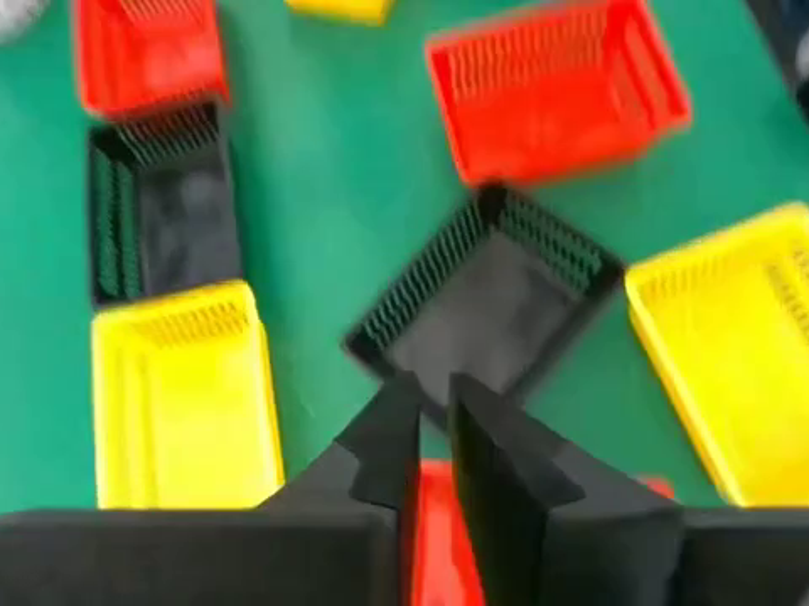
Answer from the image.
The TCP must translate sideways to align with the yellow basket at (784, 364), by 25.0cm right.
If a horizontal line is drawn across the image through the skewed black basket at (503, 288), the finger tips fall below it.
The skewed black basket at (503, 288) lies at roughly 39.5cm from the camera.
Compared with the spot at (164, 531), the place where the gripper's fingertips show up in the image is higher.
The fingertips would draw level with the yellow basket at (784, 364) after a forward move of 22.1cm.
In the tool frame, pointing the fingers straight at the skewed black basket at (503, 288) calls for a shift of 7.6cm right and 6.6cm down.
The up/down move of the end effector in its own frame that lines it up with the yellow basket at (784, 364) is 9.8cm down.
